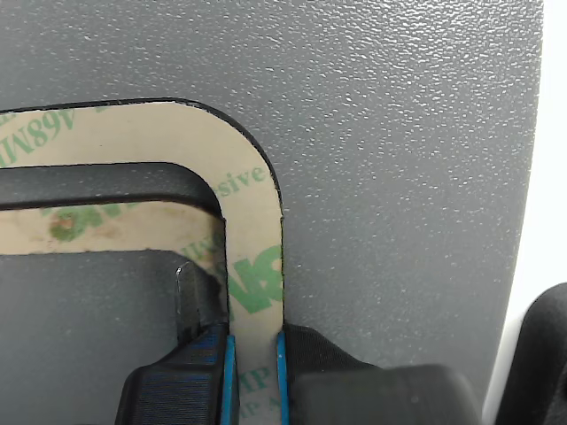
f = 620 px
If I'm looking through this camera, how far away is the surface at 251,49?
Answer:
Depth: 10.3 cm.
